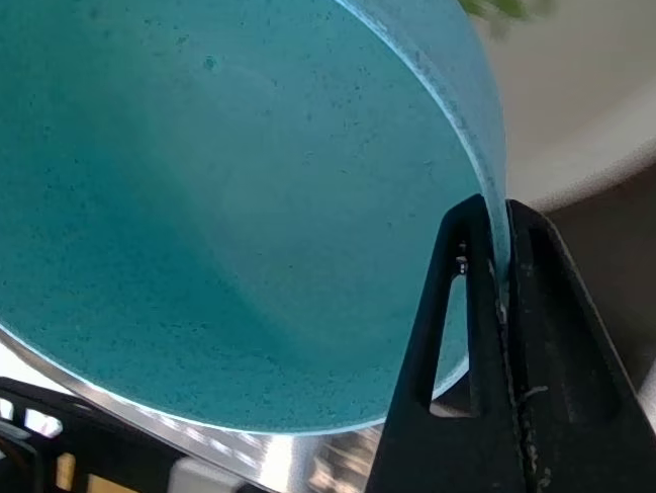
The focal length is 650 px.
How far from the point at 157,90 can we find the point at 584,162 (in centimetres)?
10.7

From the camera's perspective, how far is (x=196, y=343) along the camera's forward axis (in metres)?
0.171

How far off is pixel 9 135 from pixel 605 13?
0.641 feet

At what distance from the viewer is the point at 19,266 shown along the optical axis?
15.6 centimetres

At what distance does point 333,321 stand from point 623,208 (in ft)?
0.266

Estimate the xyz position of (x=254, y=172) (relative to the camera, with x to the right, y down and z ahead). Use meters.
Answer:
(-0.018, -0.019, 0.172)

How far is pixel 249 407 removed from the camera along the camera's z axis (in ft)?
0.529

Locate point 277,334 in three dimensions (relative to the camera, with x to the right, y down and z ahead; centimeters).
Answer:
(-1.2, 2.3, 17.5)

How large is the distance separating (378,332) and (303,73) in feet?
0.212

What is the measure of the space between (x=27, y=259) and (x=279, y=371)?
0.203 feet

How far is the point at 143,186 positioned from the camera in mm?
172

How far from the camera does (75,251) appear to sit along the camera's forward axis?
0.540 ft

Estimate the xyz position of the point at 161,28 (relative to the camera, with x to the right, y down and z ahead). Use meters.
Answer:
(-0.035, -0.048, 0.150)

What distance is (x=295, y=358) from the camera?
0.554ft

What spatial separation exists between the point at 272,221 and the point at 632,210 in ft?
0.308

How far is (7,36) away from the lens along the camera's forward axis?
0.138 meters

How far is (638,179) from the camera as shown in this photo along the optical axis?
157 mm

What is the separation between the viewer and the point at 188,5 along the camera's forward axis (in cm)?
14.6
